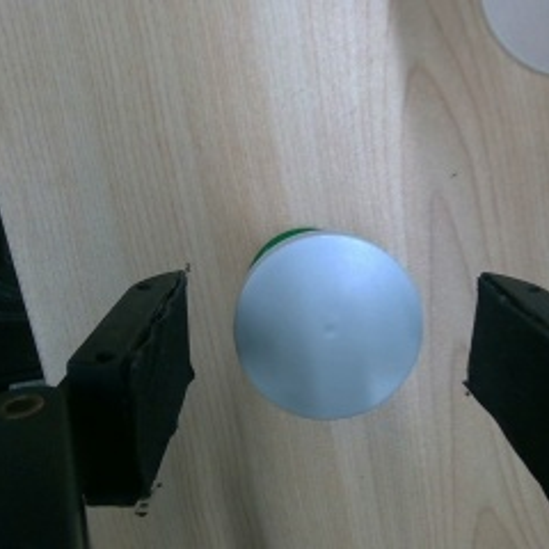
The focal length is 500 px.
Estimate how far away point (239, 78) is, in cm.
15.0
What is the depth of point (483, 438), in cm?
16.7
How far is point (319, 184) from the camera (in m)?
0.15
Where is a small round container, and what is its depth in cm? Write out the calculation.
Position in the image: (330, 312)
Opposite edges: (236, 323), (422, 323)
Size in pixels = 422 − 236 = 186 px
Actual size ≈ 3.9 cm
Distance from the camera = focal length × actual size ÷ size in pixels = 500 × 3.9 ÷ 186 = 10.5 cm
